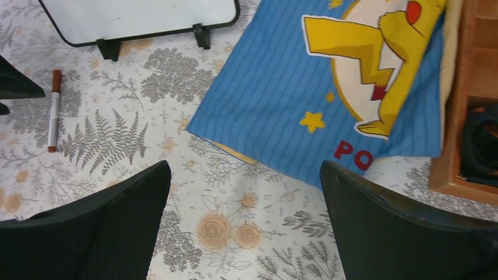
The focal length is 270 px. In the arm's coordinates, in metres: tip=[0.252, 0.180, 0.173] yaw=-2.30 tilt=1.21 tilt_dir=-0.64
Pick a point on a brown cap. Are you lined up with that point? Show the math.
Brown cap: pixel (57, 74)
Where the gripper would land if lowered straight down: (285, 195)
Error right in the picture ≈ -0.361 m
Error up in the picture ≈ 0.203 m
Picture right, in the arm's axes = (cos(yaw), sin(yaw)) = (cos(-2.30), sin(-2.30)) = (-0.666, -0.746)
Picture up, in the arm's axes = (-sin(yaw), cos(yaw)) = (0.746, -0.666)
Move = error right × picture right + error up × picture up = -0.361 × (-0.666, -0.746) + 0.203 × (0.746, -0.666) = (0.392, 0.134) m
New position = tip + move = (0.252, 0.180) + (0.392, 0.134) = (0.644, 0.314) m
Distance to move = √(0.392² + 0.134²) = 0.414 m
Lined up (within 0.02 m)? 0.414 ≥ 0.02, so no
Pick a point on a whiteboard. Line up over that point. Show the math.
Whiteboard: pixel (106, 10)
Where the gripper would land if lowered straight down: (285, 195)
Error right in the picture ≈ -0.231 m
Error up in the picture ≈ 0.255 m
Picture right, in the arm's axes = (cos(yaw), sin(yaw)) = (cos(-2.30), sin(-2.30)) = (-0.666, -0.746)
Picture up, in the arm's axes = (-sin(yaw), cos(yaw)) = (0.746, -0.666)
Move = error right × picture right + error up × picture up = -0.231 × (-0.666, -0.746) + 0.255 × (0.746, -0.666) = (0.344, 0.002) m
New position = tip + move = (0.252, 0.180) + (0.344, 0.002) = (0.596, 0.182) m
Distance to move = √(0.344² + 0.002²) = 0.344 m
Lined up already (within 0.02 m)? 0.344 ≥ 0.02, so no
